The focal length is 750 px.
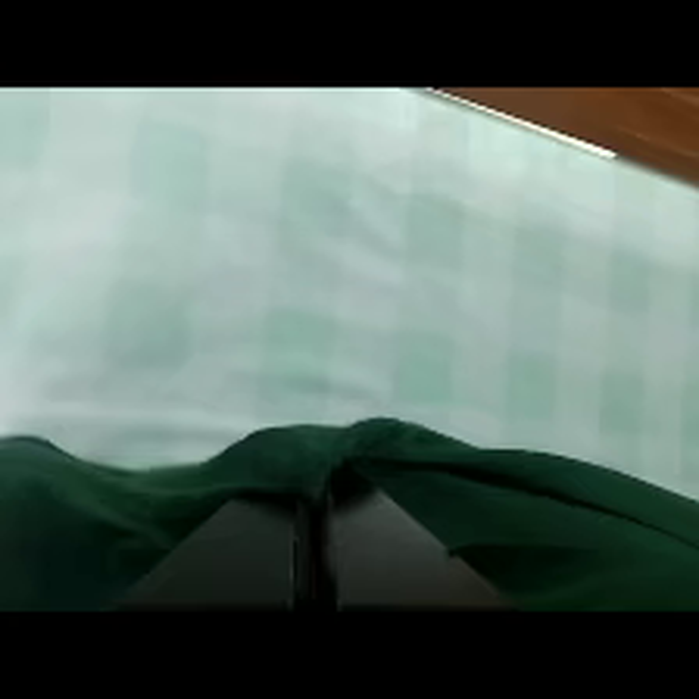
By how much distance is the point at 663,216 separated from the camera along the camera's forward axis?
1.615ft

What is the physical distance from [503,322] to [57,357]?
0.245 metres

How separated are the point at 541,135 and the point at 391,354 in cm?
17.5

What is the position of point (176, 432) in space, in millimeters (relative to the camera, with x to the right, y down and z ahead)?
(-69, 33, 349)

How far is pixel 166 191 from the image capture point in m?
0.356

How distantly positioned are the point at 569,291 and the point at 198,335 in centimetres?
23.2

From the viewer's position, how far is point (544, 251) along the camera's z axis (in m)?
0.447

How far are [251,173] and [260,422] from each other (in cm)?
12.5

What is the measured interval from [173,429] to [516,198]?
241 millimetres

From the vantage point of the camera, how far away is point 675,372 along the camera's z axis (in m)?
0.494

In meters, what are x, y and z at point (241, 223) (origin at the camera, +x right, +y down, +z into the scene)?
(-0.041, -0.069, 0.371)

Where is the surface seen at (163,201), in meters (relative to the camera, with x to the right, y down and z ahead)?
(-0.077, -0.076, 0.355)

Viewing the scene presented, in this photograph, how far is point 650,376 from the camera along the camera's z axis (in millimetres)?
482

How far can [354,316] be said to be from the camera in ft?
1.281

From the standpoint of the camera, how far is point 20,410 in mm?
320

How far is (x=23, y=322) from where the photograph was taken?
0.324 meters

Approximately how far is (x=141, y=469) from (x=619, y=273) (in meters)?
0.318

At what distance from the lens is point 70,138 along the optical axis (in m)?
0.339
